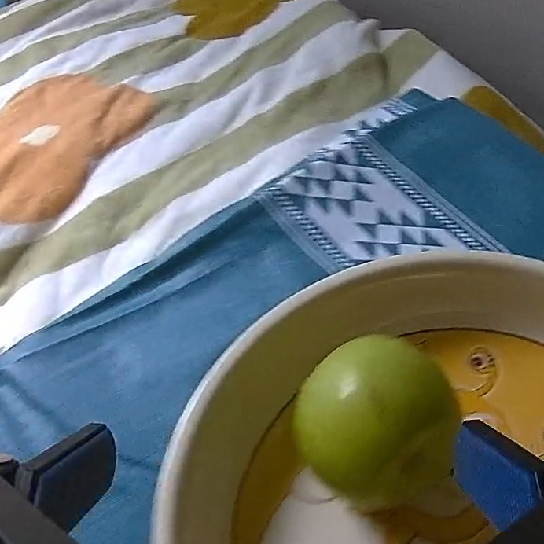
less depth (the green fruit vs the blue patterned cloth seen at (440, 176)): green fruit
the green fruit est. width (cm): 4.8
lens-to-bowl distance (cm): 22.2
